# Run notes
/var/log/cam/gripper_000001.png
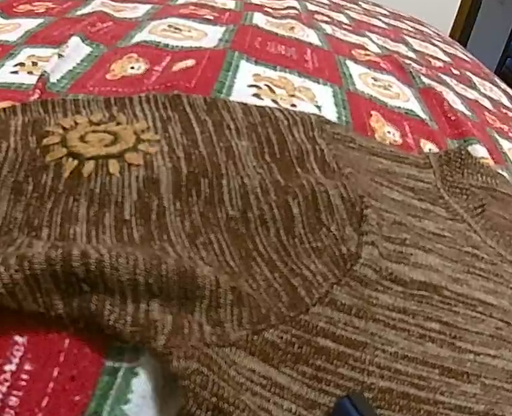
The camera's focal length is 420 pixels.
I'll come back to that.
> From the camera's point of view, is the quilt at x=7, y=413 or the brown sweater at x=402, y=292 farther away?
the brown sweater
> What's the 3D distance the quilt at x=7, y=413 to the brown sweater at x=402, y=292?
0.131m
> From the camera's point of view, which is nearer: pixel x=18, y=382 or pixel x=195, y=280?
pixel x=18, y=382
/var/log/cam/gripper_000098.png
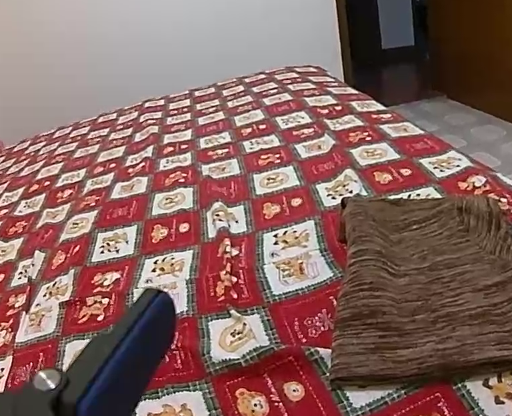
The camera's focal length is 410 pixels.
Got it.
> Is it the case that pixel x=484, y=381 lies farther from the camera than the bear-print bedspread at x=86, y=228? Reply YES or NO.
NO
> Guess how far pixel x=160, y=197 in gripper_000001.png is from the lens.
0.142m
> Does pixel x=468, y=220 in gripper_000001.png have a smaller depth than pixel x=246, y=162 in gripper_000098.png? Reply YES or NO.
YES
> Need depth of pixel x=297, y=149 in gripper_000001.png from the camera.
0.197m
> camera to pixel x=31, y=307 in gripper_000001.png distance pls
0.093m
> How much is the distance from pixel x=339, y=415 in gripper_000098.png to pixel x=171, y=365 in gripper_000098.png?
0.176m
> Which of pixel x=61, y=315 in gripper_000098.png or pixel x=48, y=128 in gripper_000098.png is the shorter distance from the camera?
pixel x=61, y=315 in gripper_000098.png
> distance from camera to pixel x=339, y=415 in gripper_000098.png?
0.314m
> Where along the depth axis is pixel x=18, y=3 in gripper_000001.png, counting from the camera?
0.352m
